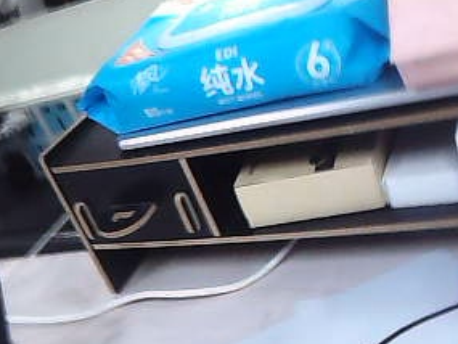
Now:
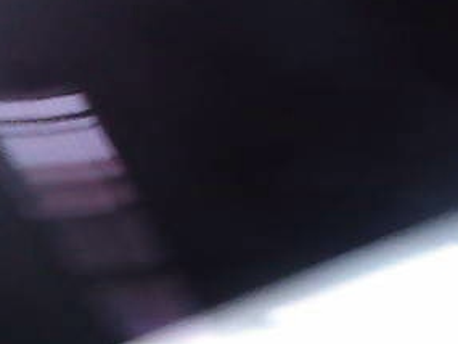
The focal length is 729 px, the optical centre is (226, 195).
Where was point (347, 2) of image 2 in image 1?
out of view
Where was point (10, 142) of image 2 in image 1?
out of view
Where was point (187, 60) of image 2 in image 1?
out of view
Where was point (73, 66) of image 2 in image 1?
out of view
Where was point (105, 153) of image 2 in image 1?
out of view
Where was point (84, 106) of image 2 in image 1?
out of view
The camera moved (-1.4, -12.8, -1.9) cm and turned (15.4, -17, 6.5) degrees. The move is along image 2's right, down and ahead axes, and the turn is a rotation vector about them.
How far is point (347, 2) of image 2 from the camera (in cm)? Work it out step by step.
Same point in image 1: out of view, so can't triangulate
Estimated depth ≈ 42.7 cm
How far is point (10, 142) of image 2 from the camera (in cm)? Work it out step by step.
Same point in image 1: out of view, so can't triangulate
Estimated depth ≈ 62.2 cm
